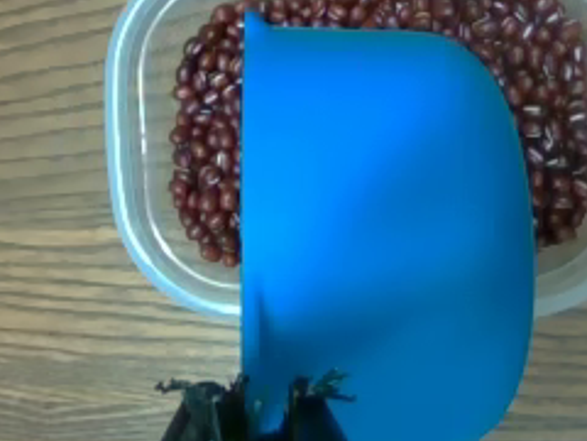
### Work out how far the beans at [206, 128] is from the camera's viewpoint.
The depth is 26.6 cm.

### Which is closer to where the photo was taken from, the spot at pixel [475, 50] or the spot at pixel [113, 238]?
The spot at pixel [475, 50] is the nearer one.

### Seen from the camera, which is farther off, the spot at pixel [372, 20] or the spot at pixel [23, 113]?
The spot at pixel [23, 113] lies farther out.

### Which has more distance from the camera: the spot at pixel [228, 373] or the spot at pixel [147, 207]?
The more distant is the spot at pixel [228, 373].

